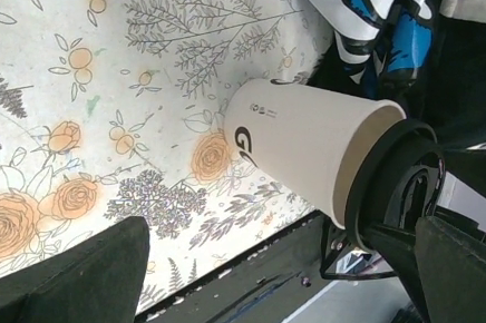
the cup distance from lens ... 0.302 m
